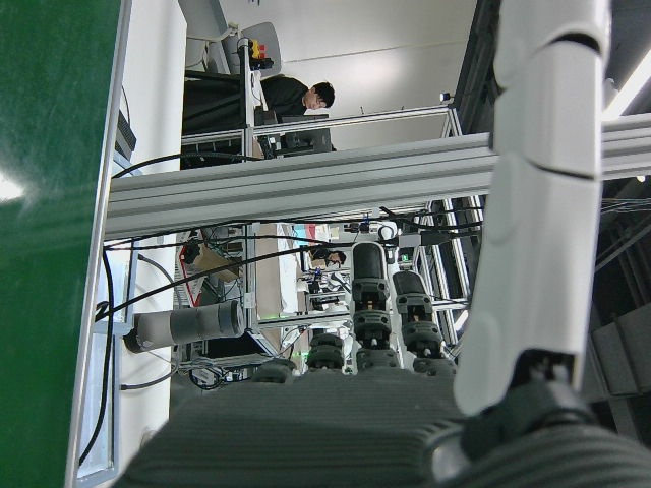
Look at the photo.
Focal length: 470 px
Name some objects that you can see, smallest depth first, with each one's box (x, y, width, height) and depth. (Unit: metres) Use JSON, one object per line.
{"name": "aluminum profile frame", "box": [106, 114, 545, 125], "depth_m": 0.501}
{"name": "gray metal cylinder", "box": [124, 300, 120, 53], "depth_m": 0.932}

